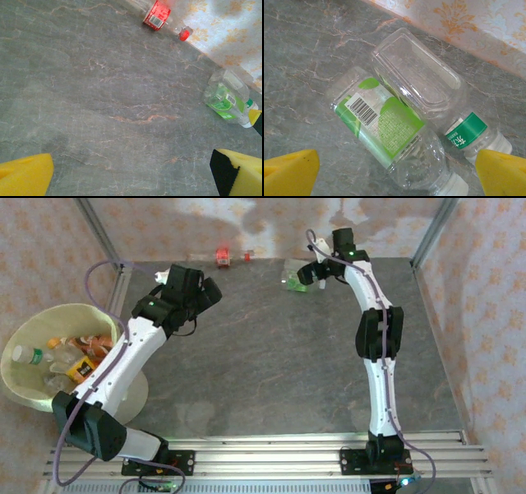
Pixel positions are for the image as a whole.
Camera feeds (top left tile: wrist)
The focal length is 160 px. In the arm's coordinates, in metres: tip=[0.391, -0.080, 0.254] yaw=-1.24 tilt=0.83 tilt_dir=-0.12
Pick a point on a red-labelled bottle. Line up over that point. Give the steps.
Red-labelled bottle: at (156, 14)
Spot straight below the gripper: (77, 148)
Gap right in the image ≈ 0.156 m
Gap up in the image ≈ 0.316 m
Image right, in the arm's axes = (cos(yaw), sin(yaw)) = (cos(-1.24), sin(-1.24)) = (0.325, -0.946)
Image up, in the arm's axes = (-sin(yaw), cos(yaw)) = (0.946, 0.325)
Move = gap right × image right + gap up × image up = 0.156 × (0.325, -0.946) + 0.316 × (0.946, 0.325) = (0.350, -0.045) m
Target = tip + move = (0.391, -0.080) + (0.350, -0.045) = (0.741, -0.125) m
Length of the move = √(0.350² + (-0.045)²) = 0.353 m
Lined up before moving (within 0.02 m)? 0.353 ≥ 0.02, so no
